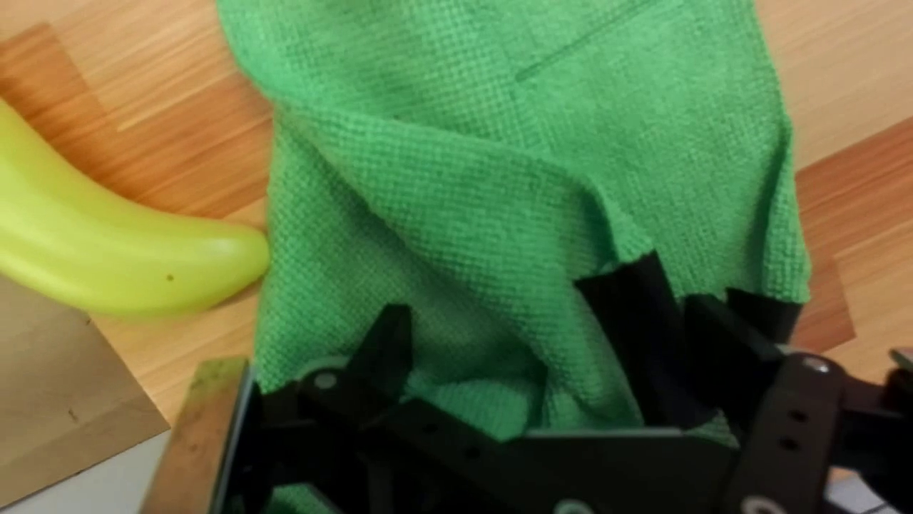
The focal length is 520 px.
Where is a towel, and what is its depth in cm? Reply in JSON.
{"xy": [443, 170], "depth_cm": 12.7}
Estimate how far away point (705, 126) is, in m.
0.15
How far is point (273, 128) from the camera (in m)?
0.14
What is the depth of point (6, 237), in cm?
12.2
